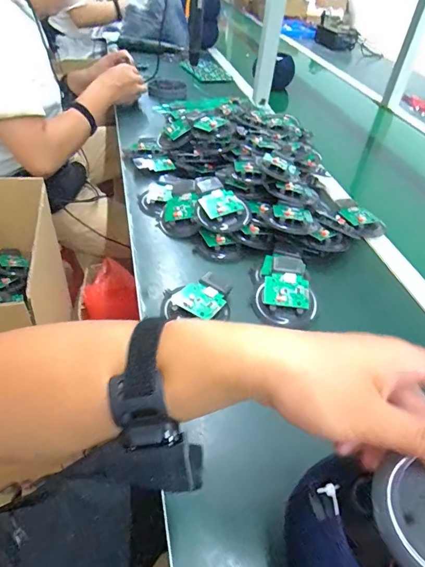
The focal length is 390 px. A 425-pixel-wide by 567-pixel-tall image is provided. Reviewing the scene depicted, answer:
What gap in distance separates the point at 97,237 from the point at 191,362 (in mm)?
889

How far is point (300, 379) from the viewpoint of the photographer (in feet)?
0.802

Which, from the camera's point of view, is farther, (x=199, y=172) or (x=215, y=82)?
(x=215, y=82)

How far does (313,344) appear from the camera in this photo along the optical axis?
25.2 centimetres

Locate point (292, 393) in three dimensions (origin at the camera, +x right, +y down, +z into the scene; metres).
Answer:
(0.050, 0.069, 0.245)

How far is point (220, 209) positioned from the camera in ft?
2.061

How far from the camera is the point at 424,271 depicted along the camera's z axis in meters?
1.101

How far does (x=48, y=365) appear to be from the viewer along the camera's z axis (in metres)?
0.268

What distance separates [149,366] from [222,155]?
0.609 metres

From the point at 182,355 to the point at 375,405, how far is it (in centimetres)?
12.4

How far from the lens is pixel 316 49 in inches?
71.79

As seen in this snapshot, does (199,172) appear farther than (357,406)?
Yes

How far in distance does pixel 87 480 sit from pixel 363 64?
1.925m

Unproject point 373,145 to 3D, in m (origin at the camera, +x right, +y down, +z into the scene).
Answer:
(0.524, -0.449, 1.280)

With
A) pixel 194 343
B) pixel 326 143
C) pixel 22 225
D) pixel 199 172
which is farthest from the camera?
pixel 326 143

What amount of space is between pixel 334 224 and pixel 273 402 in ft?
1.478

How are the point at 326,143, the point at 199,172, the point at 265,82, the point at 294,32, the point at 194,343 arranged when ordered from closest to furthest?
the point at 194,343
the point at 199,172
the point at 265,82
the point at 294,32
the point at 326,143

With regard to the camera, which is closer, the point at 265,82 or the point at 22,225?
the point at 22,225

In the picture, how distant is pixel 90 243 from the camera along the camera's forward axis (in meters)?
1.095

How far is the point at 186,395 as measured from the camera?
26.5cm

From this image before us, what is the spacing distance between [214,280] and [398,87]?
3.343 feet

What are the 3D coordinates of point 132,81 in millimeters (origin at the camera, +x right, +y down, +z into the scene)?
(-202, -506, 984)

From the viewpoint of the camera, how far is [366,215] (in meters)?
0.707
